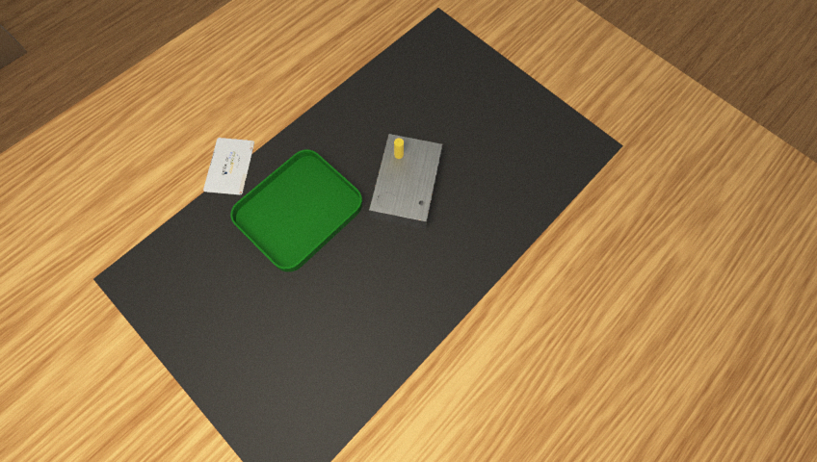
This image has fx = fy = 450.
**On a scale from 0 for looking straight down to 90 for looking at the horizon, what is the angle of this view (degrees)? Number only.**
20

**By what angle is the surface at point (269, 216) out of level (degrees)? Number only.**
0

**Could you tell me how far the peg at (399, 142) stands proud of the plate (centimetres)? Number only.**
3.2

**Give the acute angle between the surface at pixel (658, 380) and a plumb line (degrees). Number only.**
90

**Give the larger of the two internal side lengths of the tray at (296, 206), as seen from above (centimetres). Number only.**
14.2

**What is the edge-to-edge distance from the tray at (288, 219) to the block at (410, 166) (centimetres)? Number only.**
1.4

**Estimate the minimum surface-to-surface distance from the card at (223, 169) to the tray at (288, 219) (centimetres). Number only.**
1.4

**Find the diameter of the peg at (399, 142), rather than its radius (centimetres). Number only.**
1.3

